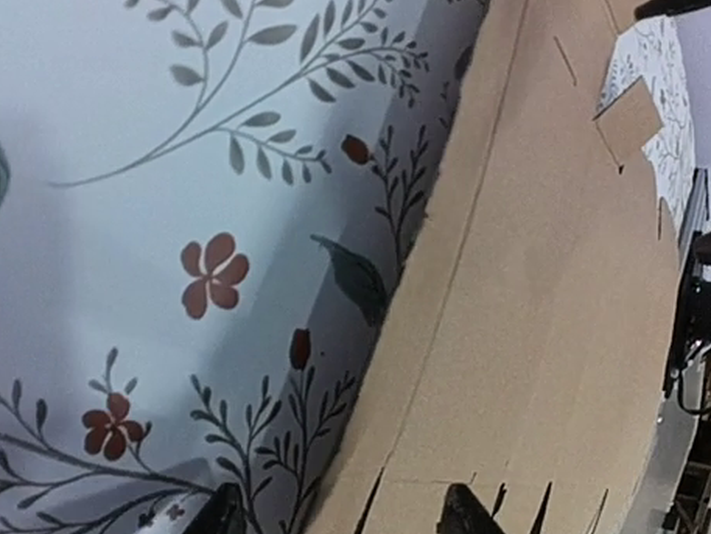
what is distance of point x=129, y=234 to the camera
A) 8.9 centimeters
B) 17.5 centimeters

A

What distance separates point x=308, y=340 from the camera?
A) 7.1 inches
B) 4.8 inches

B

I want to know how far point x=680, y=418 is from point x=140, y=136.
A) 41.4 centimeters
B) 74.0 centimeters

B

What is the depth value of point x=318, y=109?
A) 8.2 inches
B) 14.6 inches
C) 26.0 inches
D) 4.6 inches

D

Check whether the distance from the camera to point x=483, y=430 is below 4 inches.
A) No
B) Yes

A

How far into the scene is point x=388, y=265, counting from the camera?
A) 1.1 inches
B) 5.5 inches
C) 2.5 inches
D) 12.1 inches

B

